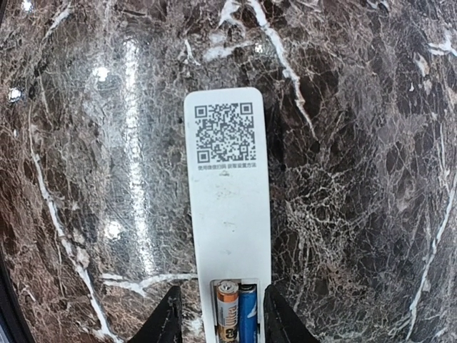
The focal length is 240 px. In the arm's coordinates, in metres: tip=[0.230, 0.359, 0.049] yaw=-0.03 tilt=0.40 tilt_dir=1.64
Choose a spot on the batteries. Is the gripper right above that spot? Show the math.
Batteries: pixel (235, 314)
Spot straight below the gripper: (223, 286)
Offset right in the picture ≈ 0.006 m
Offset up in the picture ≈ -0.018 m
Picture right, in the arm's axes = (cos(yaw), sin(yaw)) = (cos(-0.03), sin(-0.03)) = (1.000, -0.030)
Picture up, in the arm's axes = (-sin(yaw), cos(yaw)) = (0.030, 1.000)
Move = offset right × picture right + offset up × picture up = 0.006 × (1.000, -0.030) + (-0.018) × (0.030, 1.000) = (0.005, -0.018) m
Goal = tip + move = (0.230, 0.359) + (0.005, -0.018) = (0.235, 0.341) m
Length of the move = √(0.005² + (-0.018)²) = 0.019 m
Lined up (within 0.02 m)? 0.019 < 0.02, so yes
